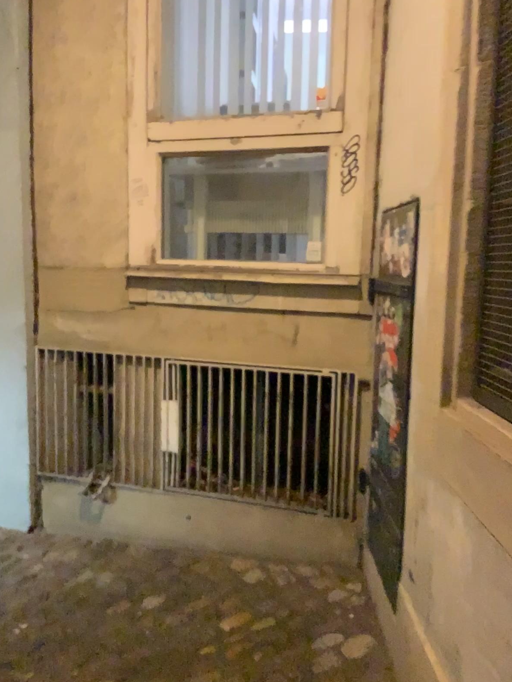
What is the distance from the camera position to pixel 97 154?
118 inches

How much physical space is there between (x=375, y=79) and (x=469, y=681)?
203 centimetres

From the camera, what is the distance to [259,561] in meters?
2.84

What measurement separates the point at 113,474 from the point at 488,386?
2.08 m

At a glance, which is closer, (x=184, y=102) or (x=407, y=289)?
(x=407, y=289)

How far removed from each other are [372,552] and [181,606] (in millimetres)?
735

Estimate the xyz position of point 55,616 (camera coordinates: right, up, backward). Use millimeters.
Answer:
(-731, -1003, -2509)

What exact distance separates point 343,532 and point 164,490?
2.71 feet

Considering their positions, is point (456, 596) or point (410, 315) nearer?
point (456, 596)

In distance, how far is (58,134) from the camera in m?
3.06

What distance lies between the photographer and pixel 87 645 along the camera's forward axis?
2315 millimetres

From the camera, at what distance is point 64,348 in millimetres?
3154

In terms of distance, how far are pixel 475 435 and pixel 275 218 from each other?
1.68m

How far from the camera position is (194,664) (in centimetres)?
218

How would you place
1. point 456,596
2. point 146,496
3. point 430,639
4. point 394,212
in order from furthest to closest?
point 146,496
point 394,212
point 430,639
point 456,596

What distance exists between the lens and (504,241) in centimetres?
154

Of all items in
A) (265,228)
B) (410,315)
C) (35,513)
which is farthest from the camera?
(35,513)

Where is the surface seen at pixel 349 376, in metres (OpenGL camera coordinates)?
(0.37, -0.14, -2.70)

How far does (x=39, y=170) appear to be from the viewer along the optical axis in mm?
3089

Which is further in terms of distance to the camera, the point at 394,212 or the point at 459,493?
the point at 394,212

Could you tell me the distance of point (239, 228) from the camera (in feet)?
9.59

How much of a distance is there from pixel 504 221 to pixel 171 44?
2038mm

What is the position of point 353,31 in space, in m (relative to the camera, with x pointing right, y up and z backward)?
(0.36, 1.14, -2.54)
